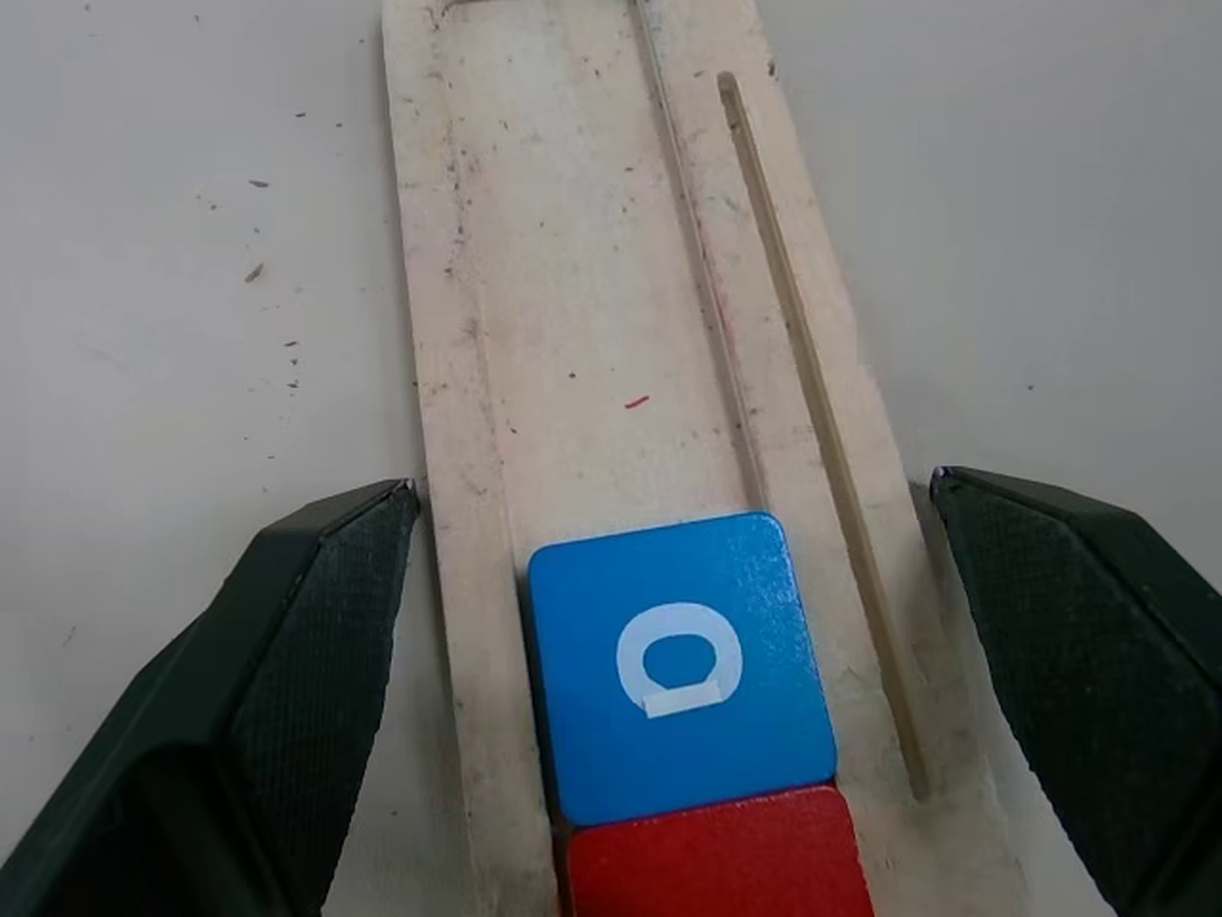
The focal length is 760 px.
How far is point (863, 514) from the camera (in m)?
0.099
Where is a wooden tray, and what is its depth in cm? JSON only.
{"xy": [571, 287], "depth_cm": 11.0}
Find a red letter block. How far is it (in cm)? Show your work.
Position in the image: (718, 862)
Edge pixels: (566, 851), (856, 851)
Apparent size = 856 − 566 = 290 px
Actual size ≈ 3.1 cm
Distance from the camera = focal length × actual size / apparent size = 760 × 3.1 / 290 = 8.1 cm
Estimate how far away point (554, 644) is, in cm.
8.6
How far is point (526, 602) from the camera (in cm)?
9.5
